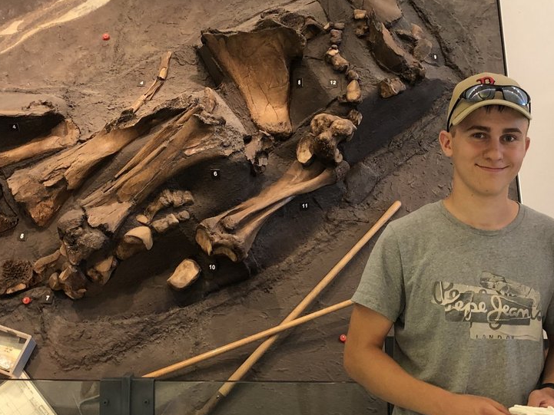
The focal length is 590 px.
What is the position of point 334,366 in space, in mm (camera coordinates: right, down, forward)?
(306, 833, 3078)

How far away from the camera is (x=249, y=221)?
3.10 m

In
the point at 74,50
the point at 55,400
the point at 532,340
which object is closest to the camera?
the point at 532,340

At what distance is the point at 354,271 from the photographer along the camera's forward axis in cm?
319

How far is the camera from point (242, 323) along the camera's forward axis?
3122 mm

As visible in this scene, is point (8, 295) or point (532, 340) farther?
point (8, 295)

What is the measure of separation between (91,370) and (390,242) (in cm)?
220

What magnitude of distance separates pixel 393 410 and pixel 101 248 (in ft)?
6.54

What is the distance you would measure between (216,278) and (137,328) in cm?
47

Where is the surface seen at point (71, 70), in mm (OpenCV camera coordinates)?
(-1170, -793, 3540)

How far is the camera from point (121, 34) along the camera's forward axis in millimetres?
3562

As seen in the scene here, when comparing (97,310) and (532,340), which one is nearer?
(532,340)

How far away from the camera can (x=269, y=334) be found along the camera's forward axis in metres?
3.05

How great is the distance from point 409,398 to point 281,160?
214 cm

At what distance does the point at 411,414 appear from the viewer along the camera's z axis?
54.2 inches

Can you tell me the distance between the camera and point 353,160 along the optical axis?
3319 millimetres

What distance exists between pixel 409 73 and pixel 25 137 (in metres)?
2.18

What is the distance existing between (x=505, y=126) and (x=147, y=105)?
233cm

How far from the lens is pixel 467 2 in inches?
136

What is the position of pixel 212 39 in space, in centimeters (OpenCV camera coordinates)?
(-36, -95, 337)

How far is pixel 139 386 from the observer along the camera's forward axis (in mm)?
1709

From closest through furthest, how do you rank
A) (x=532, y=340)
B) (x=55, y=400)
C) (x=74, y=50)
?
(x=532, y=340) → (x=55, y=400) → (x=74, y=50)

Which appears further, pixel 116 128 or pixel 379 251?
pixel 116 128
